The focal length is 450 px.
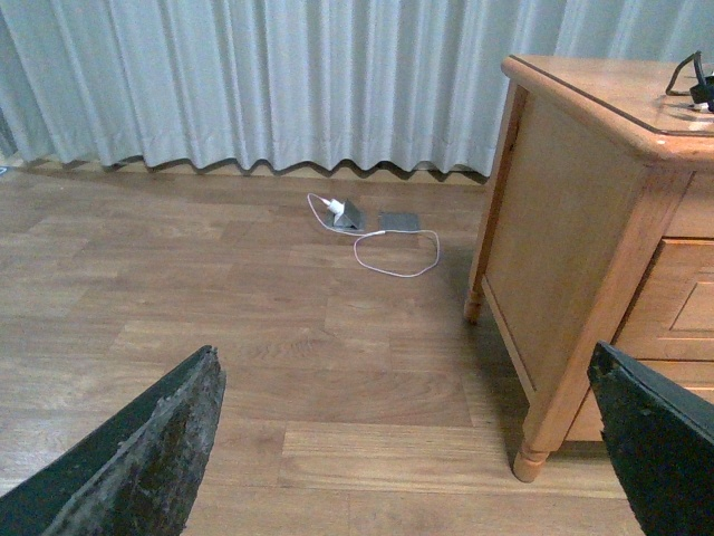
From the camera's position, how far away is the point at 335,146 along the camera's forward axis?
64.27 inches

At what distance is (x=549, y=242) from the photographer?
0.577 m

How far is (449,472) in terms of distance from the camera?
67.6 centimetres

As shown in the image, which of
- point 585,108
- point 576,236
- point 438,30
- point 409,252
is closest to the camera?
point 585,108

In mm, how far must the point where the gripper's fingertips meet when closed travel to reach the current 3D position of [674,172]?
384

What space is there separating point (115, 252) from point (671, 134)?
1221 mm

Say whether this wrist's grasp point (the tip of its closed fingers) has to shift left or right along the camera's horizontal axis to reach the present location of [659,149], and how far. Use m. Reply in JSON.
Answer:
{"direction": "right", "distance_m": 0.229}

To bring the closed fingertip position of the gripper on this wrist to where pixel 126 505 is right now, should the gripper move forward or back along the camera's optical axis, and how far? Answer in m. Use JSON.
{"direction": "back", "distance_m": 0.032}

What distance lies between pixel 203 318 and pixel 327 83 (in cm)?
92.6

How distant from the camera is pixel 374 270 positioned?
1.154 meters

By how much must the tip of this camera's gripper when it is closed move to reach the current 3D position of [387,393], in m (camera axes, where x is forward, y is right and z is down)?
(0.708, 0.047, 0.195)

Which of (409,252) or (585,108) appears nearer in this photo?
(585,108)

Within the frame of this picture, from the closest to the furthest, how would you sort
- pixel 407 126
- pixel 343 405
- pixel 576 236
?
pixel 576 236 < pixel 343 405 < pixel 407 126

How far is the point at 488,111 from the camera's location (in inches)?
62.39

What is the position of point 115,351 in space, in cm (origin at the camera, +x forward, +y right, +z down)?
(87.7, -47.9, 15.2)

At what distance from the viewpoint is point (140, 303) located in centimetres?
100.6

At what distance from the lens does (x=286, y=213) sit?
4.638 feet

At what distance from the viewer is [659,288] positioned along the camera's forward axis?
0.442 metres

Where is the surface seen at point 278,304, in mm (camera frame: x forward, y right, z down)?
(1019, -180, 68)

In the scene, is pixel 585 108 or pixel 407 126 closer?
pixel 585 108

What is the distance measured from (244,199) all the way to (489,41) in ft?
3.169

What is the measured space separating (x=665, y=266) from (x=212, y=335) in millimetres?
791

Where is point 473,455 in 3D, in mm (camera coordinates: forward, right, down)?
(703, 185, 287)

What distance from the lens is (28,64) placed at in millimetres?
1437

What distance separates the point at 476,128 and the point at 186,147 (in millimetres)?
1063

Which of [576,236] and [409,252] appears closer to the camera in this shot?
[576,236]

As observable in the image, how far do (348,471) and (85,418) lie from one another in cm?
45.5
